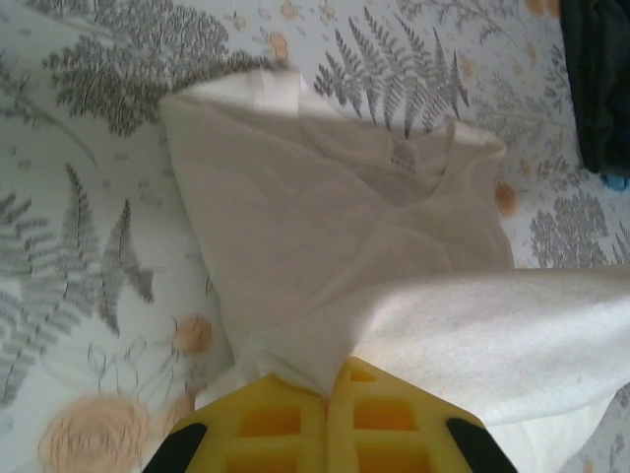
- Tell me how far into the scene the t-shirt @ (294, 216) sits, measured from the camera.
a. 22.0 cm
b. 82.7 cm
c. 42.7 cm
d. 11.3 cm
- a. 22.0 cm
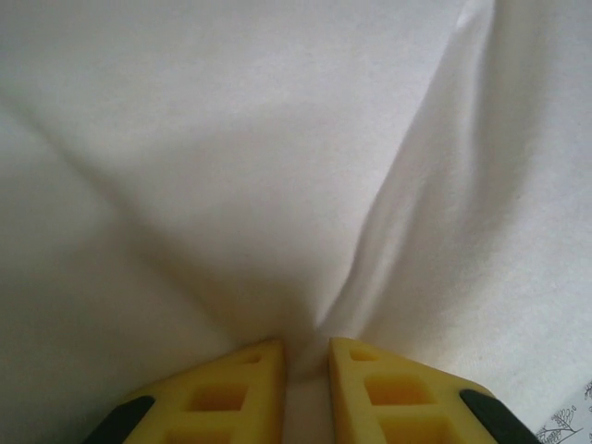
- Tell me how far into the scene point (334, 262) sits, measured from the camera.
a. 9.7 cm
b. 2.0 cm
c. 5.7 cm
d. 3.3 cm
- a. 9.7 cm
